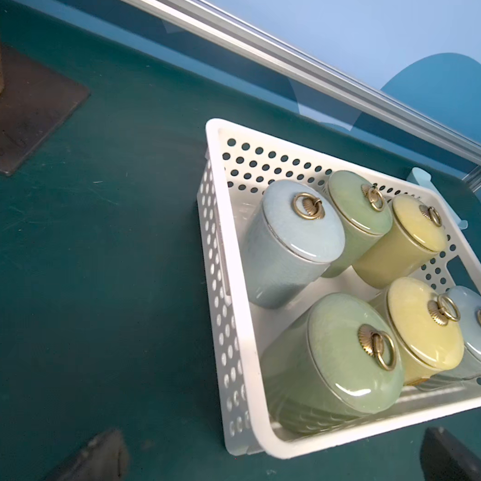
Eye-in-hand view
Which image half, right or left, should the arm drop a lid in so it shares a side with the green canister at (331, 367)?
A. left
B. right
B. right

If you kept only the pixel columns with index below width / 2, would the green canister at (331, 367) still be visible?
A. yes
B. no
B. no

